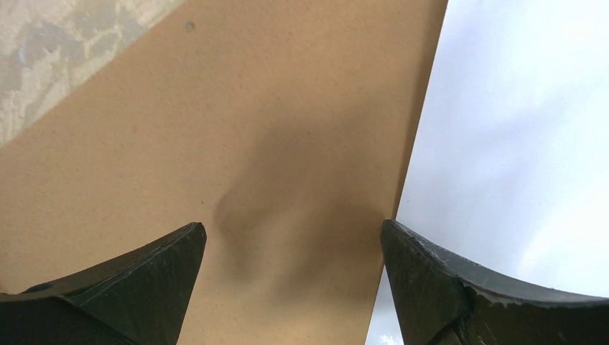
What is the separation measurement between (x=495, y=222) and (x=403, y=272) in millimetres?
62

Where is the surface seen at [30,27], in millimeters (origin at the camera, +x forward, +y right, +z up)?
(170, -155, 82)

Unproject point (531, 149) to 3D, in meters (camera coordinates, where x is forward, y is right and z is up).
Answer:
(0.141, 0.103, 0.012)

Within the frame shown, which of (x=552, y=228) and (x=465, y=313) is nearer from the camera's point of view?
(x=465, y=313)

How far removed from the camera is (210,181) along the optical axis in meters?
0.161

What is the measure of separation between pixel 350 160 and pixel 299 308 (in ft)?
0.265

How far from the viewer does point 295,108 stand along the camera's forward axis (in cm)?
15.3

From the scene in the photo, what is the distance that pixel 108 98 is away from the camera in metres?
0.166

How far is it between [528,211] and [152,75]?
20.0 centimetres

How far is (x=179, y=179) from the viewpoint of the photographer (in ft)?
0.536

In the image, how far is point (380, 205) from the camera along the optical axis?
0.496 feet

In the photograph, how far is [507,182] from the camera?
144 mm

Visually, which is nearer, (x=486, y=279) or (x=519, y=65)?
(x=486, y=279)

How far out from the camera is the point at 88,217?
171mm

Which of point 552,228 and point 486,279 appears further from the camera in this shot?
point 552,228

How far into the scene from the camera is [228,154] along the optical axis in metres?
0.159

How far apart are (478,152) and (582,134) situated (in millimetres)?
46

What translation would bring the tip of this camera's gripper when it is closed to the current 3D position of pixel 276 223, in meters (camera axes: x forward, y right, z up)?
(0.010, -0.009, 0.001)

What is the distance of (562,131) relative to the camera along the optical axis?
14.0 centimetres

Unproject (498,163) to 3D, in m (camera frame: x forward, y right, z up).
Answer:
(0.143, 0.089, 0.006)

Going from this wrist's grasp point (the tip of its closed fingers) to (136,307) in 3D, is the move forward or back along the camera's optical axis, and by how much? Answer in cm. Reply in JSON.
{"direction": "back", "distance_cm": 6.0}

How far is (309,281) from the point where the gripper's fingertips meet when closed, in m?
0.032

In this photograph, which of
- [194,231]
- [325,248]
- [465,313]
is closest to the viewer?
[465,313]

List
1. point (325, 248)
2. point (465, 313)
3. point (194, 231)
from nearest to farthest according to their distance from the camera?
1. point (465, 313)
2. point (194, 231)
3. point (325, 248)

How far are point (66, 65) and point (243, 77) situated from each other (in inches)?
4.05

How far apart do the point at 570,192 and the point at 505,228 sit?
0.033 metres

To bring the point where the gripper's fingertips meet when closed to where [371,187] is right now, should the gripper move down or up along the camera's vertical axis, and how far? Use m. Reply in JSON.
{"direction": "up", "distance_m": 0.019}
